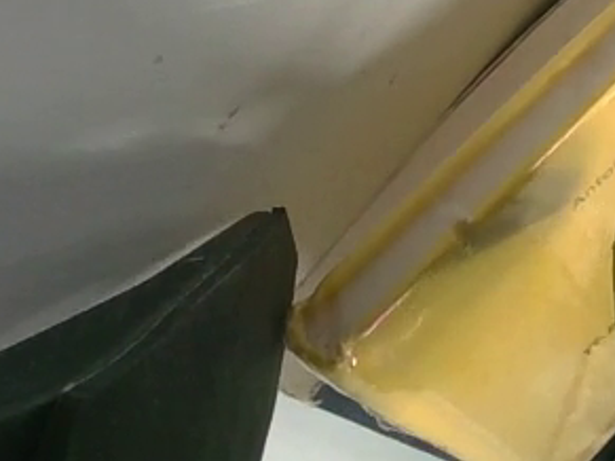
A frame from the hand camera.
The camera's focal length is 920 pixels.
**Question:** dist the spot at (506, 320) to the spot at (512, 373)? Answer in centimetres. No need to be exact.
**Answer:** 2 centimeters.

**Question:** The spot at (353, 220) and the spot at (404, 244): which of them is farther from the lens?
**Answer:** The spot at (353, 220).

**Question:** Between the spot at (337, 275) and the spot at (512, 373), which is further from where the shot was taken?
**Answer:** The spot at (512, 373).

**Question:** Compute the depth of the spot at (218, 404) in camera coordinates. Answer in centimetres. No need to be exact.
**Answer:** 11 centimeters.

**Question:** How far away from the viewer does the spot at (535, 436) sit? Answer in centimetres. No need to be exact.
**Answer:** 21 centimeters.

**Question:** What depth would a depth sensor at the camera report for the spot at (506, 320)? Answer in centimetres. No need to be exact.
**Answer:** 17 centimeters.

